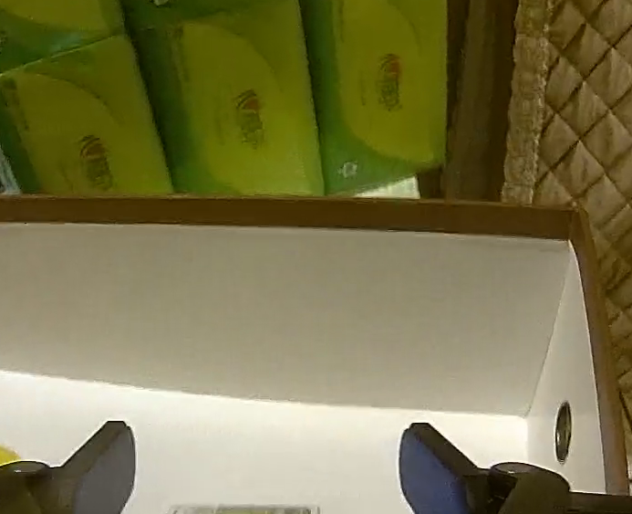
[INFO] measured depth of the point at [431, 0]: 34cm.
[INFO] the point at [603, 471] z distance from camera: 16cm.
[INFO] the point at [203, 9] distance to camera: 30cm.
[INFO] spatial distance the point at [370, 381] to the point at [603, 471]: 13cm.
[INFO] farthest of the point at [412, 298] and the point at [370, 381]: The point at [370, 381].
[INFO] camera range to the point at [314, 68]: 35cm.
